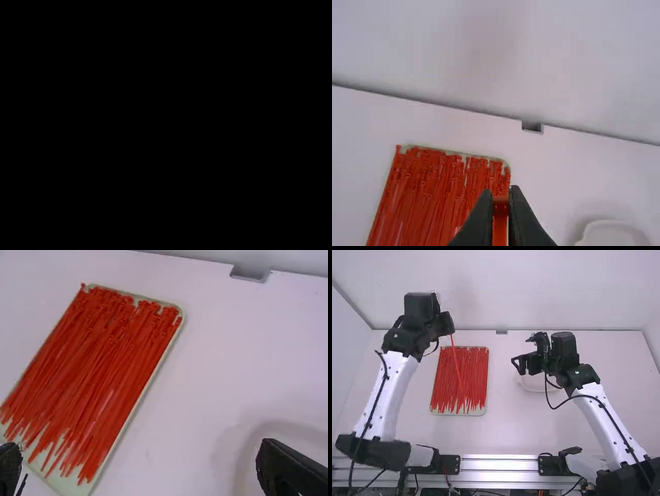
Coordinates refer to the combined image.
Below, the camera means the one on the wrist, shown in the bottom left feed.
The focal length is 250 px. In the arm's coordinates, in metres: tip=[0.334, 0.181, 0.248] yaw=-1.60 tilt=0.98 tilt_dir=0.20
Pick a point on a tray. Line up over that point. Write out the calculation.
Tray: at (71, 494)
Where the gripper would land: (210, 483)
Error right in the picture ≈ -0.213 m
Error up in the picture ≈ -0.013 m
Picture right, in the arm's axes = (cos(yaw), sin(yaw)) = (cos(-1.60), sin(-1.60)) = (-0.029, -1.000)
Picture up, in the arm's axes = (-sin(yaw), cos(yaw)) = (1.000, -0.029)
Move = error right × picture right + error up × picture up = -0.213 × (-0.029, -1.000) + (-0.013) × (1.000, -0.029) = (-0.007, 0.213) m
New position = tip + move = (0.334, 0.181) + (-0.007, 0.213) = (0.327, 0.394) m
Distance to move = √((-0.007)² + 0.213²) = 0.213 m
Already lined up (within 0.02 m)? 0.213 ≥ 0.02, so no
